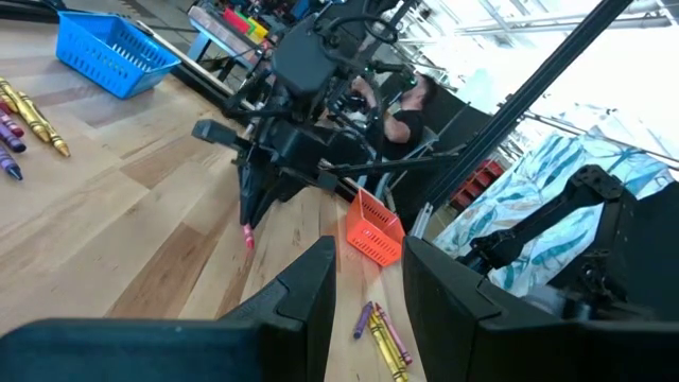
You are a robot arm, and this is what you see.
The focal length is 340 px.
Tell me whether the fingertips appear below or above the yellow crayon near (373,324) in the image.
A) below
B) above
B) above
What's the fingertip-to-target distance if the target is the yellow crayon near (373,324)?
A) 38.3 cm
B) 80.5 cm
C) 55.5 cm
A) 38.3 cm
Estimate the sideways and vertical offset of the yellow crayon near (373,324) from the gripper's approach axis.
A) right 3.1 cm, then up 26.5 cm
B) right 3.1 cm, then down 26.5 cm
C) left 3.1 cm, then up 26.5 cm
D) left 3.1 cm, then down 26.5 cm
B) right 3.1 cm, then down 26.5 cm
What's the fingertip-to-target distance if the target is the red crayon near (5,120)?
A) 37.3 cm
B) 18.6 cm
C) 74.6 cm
A) 37.3 cm
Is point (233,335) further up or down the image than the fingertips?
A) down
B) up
A) down
